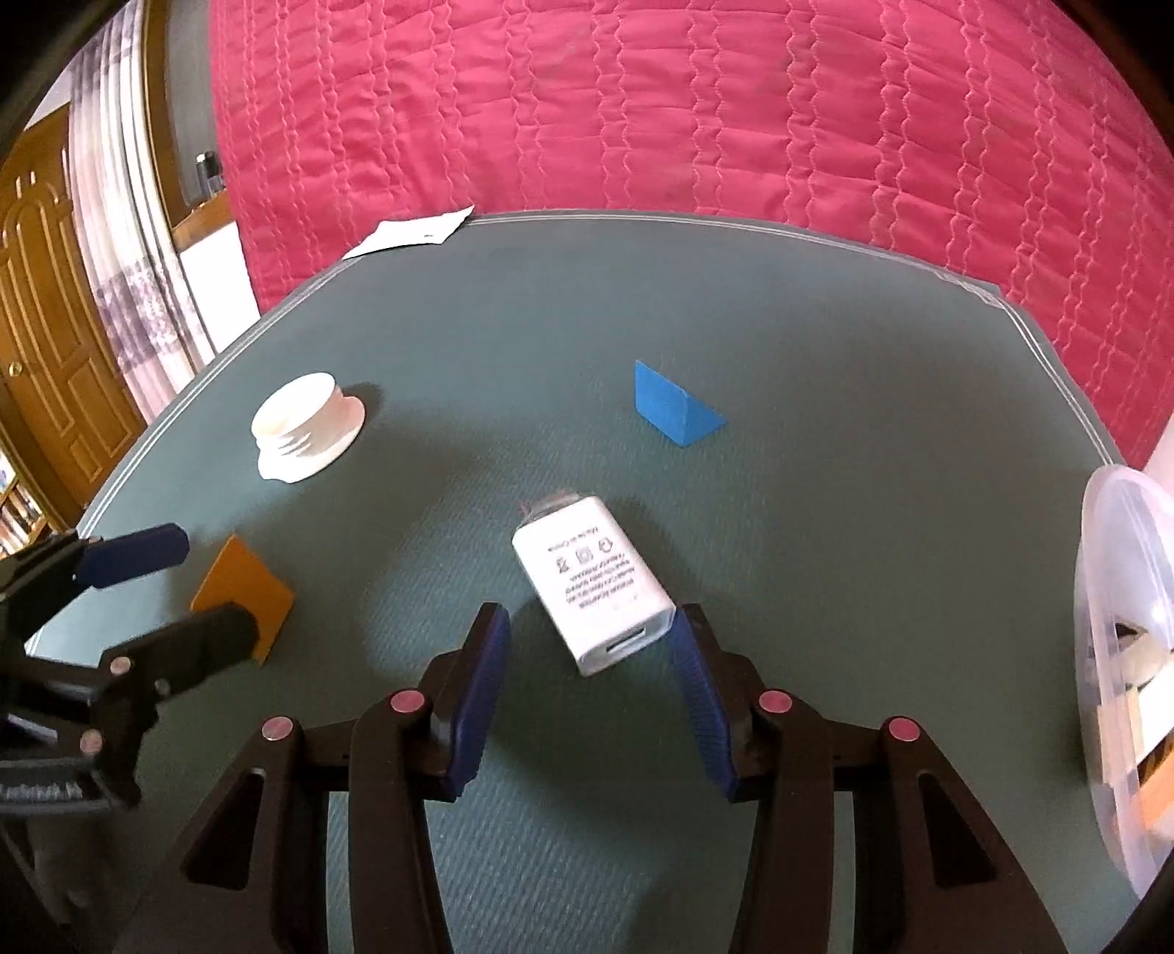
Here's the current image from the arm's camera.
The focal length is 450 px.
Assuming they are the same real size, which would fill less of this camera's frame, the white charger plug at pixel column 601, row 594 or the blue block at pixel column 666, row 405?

the blue block

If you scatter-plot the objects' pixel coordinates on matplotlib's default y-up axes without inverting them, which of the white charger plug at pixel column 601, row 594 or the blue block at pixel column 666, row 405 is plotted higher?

the white charger plug

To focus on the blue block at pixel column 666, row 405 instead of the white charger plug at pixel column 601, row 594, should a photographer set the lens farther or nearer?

farther

